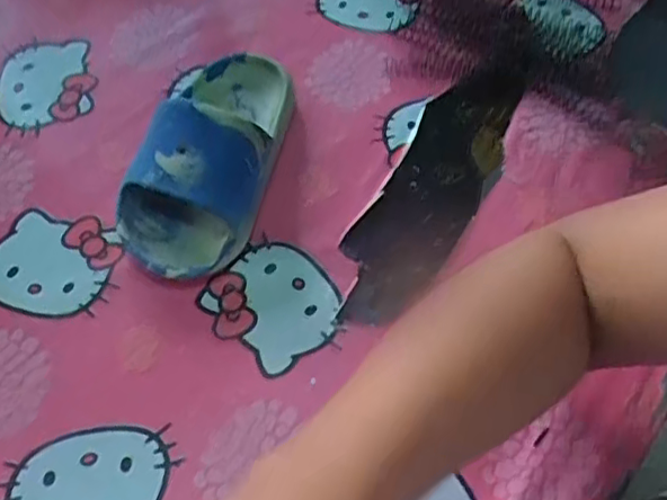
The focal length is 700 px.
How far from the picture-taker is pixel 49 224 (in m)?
0.451

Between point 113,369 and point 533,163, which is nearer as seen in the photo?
point 113,369

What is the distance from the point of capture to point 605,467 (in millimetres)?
370

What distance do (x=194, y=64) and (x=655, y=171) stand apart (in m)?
0.342

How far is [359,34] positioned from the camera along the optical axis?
555 mm

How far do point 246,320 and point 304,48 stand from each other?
223 mm

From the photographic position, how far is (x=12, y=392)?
392 millimetres

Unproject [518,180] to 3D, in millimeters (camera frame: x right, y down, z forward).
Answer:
(122, -46, 460)

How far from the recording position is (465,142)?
47.1cm

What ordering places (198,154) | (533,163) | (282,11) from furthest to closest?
(282,11), (533,163), (198,154)

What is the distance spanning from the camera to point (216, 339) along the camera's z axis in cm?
41.1

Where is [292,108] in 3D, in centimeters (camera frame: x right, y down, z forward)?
(-2.9, -10.1, 49.5)

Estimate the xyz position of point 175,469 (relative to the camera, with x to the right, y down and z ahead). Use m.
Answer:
(-0.085, 0.118, 0.374)

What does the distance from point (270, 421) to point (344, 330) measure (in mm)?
68

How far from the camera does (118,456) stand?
14.83 inches

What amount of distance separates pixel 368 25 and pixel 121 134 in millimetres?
215

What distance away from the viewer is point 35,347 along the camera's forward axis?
1.328 feet

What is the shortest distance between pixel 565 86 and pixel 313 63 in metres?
0.184

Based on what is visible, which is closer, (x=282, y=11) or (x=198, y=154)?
(x=198, y=154)

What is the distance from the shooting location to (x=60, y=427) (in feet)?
1.259

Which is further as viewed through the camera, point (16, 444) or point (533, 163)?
point (533, 163)

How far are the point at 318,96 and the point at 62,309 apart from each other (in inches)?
8.85

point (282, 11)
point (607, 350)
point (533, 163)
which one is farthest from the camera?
point (282, 11)
